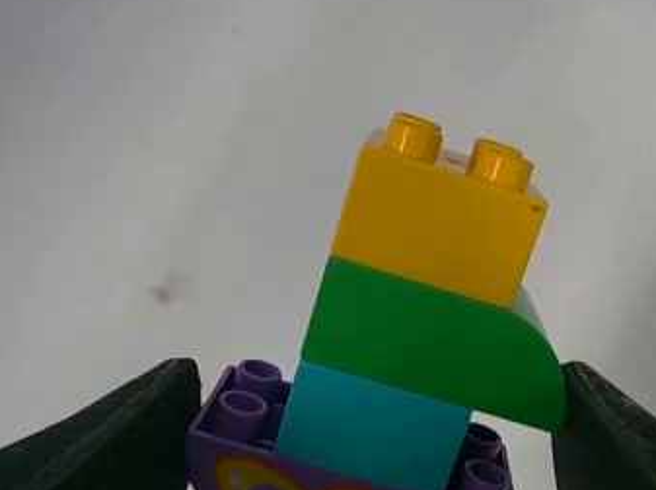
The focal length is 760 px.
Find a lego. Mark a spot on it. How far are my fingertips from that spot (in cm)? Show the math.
Where the fingertips would meet: pixel (367, 380), depth ≈ 14.9 cm
Lego: pixel (438, 218), depth ≈ 12.1 cm
Forward = object depth - fingertip depth = 12.1 - 14.9 = -2.8 cm
Right of the fingertips ≈ 1.2 cm
Down from the fingertips ≈ -2.9 cm
Total distance = sqrt(forward^2 + right^2 + down^2) = sqrt((-2.8)^2 + 1.2^2 + (-2.9)^2) = 4.2 cm
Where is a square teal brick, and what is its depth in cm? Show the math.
Position in the image: (374, 432)
Opposite edges: (288, 407), (456, 456)
Span in pixels = sqrt((456 - 288)^2 + (456 - 407)^2) = 175 px
Physical span ≈ 3.1 cm
Depth = focal length * physical span / span in pixels = 760 * 3.1 / 175 = 13.5 cm
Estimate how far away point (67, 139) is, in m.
0.408
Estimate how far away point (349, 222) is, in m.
0.123
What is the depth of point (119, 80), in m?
0.409
